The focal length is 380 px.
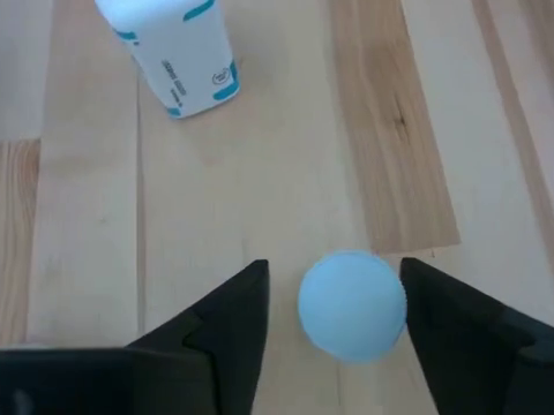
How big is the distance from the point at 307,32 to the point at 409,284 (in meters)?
0.14

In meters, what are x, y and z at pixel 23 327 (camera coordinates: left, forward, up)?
(0.100, 0.153, -0.048)

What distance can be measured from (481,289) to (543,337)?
0.308 ft

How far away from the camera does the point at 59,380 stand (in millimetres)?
37

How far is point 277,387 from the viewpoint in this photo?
139mm

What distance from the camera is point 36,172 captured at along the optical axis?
0.17 m

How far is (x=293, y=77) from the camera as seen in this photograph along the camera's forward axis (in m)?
0.18

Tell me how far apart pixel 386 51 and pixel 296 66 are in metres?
0.04

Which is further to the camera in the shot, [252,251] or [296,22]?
[296,22]

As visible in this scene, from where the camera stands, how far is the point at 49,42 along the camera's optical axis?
0.20 meters

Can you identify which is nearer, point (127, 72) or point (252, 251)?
point (252, 251)

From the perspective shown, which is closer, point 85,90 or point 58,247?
point 58,247

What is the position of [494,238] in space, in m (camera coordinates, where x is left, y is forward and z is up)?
(-0.091, 0.150, -0.013)

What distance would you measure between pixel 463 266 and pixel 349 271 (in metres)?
0.08

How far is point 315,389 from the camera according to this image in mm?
138

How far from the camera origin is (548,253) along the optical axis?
0.479 ft

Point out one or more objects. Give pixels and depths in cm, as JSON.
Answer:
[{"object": "small pale blue round bottle", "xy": [351, 306], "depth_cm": 8.6}]

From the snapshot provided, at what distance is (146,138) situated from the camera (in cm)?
17.5
